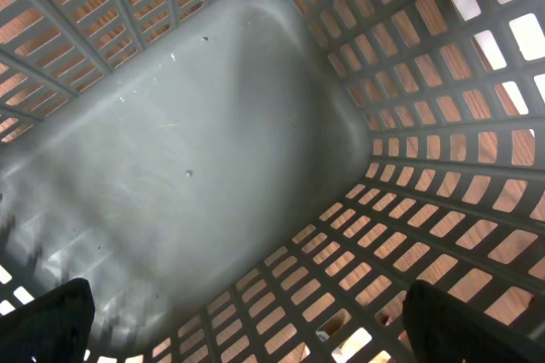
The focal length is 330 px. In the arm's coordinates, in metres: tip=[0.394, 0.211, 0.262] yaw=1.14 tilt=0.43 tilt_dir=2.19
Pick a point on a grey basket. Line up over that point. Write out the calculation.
Grey basket: pixel (441, 87)
Where the gripper would land: (192, 197)
Error right in the picture ≈ 0.159 m
Error up in the picture ≈ 0.088 m
Picture right, in the arm's axes = (cos(yaw), sin(yaw)) = (cos(1.14), sin(1.14)) = (0.418, 0.909)
Picture up, in the arm's axes = (-sin(yaw), cos(yaw)) = (-0.909, 0.418)
Move = error right · picture right + error up · picture up = 0.159 · (0.418, 0.909) + 0.088 · (-0.909, 0.418) = (-0.014, 0.181) m
Target = tip + move = (0.394, 0.211) + (-0.014, 0.181) = (0.380, 0.392) m
Length of the move = √((-0.014)² + 0.181²) = 0.182 m
Already lined up (within 0.02 m)? 0.182 ≥ 0.02, so no
